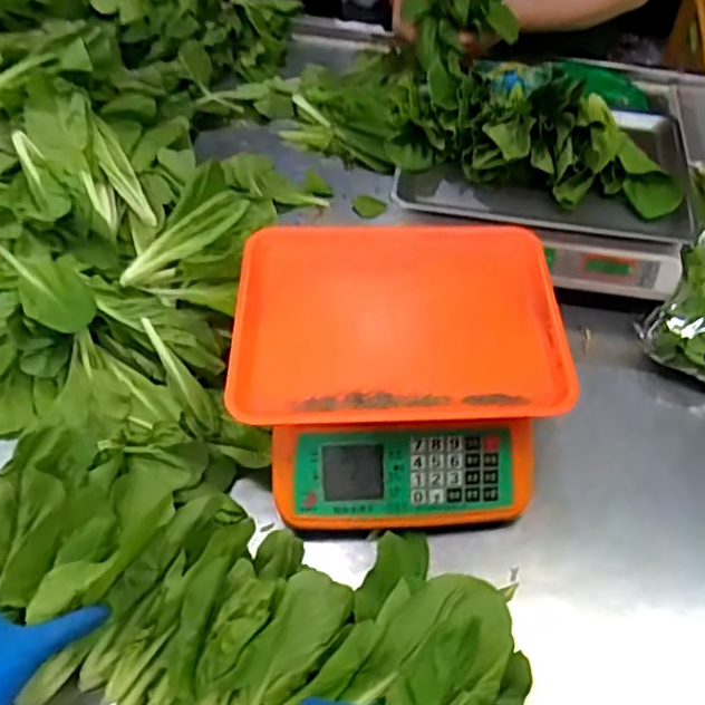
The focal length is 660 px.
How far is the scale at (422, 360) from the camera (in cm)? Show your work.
Edge pixels: (224, 388), (580, 388)
Real size: about 35.2 cm
Apparent size = 580 - 224 = 356 px
Distance from the camera = focal length * real size / apparent size = 660 * 35.2 / 356 = 65.3 cm
